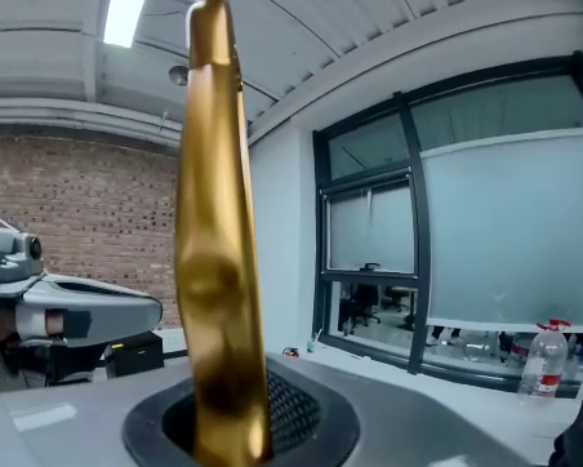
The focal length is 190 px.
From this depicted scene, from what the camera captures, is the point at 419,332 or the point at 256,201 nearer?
the point at 419,332

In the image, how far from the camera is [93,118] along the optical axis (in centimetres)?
111.6

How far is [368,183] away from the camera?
5.232 ft

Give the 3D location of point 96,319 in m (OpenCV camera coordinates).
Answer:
(-0.123, 0.052, 0.077)

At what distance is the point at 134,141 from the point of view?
5.293ft

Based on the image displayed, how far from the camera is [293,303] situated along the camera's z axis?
5.358 feet

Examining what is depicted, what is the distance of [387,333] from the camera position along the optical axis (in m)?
1.435

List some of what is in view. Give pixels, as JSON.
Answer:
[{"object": "hanger", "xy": [218, 254]}]

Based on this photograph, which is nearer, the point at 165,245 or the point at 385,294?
the point at 385,294

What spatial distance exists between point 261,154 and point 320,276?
153.0 centimetres

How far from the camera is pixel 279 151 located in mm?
2011

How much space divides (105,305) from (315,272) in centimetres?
177.0

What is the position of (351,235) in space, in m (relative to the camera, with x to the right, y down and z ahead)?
(0.524, 0.012, 1.723)

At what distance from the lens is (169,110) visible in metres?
1.723

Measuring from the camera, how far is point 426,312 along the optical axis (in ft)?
3.745

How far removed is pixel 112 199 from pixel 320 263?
2.125 m

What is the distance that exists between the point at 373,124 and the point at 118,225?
2.595 m
